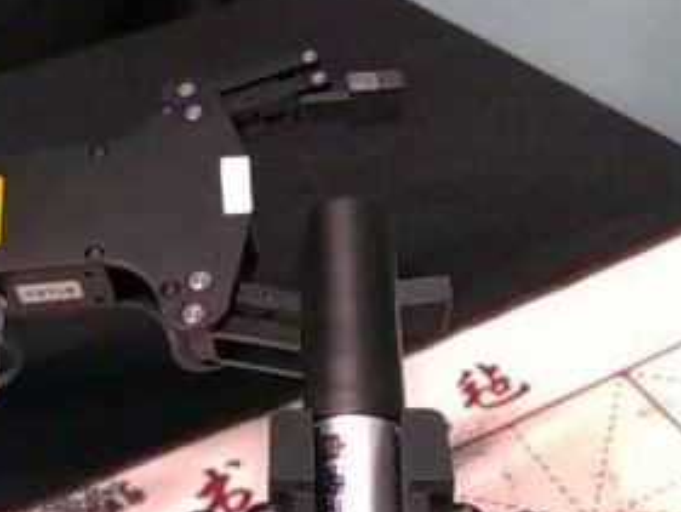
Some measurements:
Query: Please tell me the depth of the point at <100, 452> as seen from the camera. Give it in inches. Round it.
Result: 15 inches.
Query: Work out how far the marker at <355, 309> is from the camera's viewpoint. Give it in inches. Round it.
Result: 7 inches.
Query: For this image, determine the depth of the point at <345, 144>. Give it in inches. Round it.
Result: 22 inches.
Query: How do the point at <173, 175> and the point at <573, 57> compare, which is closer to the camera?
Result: The point at <173, 175>.
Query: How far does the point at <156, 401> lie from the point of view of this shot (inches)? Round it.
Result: 16 inches.
